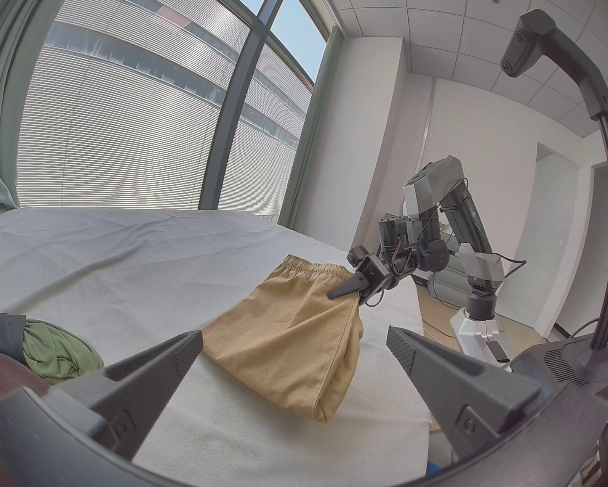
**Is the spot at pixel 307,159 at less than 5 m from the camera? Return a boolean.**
true

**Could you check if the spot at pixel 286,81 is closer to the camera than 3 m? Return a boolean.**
true

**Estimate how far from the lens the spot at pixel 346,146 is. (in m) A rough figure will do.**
2.0

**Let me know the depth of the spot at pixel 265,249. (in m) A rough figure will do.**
0.9

